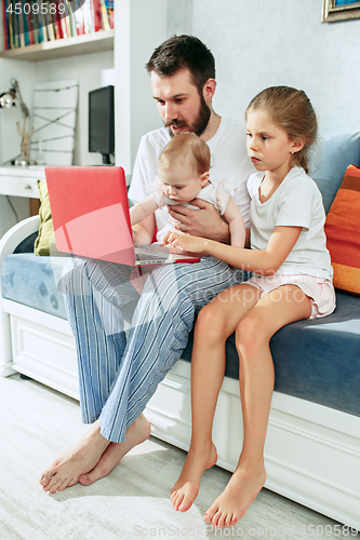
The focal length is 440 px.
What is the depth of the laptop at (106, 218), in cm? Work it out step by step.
Endpoints: (45, 168), (199, 260)
Actual size ≈ 39.8 cm
Apparent size = √((199 - 45)² + (260 - 168)²) = 179 px
Depth = focal length · actual size / apparent size = 440 · 39.8 / 179 = 97.8 cm
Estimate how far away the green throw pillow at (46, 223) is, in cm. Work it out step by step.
Endpoints: (44, 181), (44, 255)
Actual size ≈ 27.4 cm
Apparent size = 255 - 181 = 74 px
Depth = focal length · actual size / apparent size = 440 · 27.4 / 74 = 162.9 cm
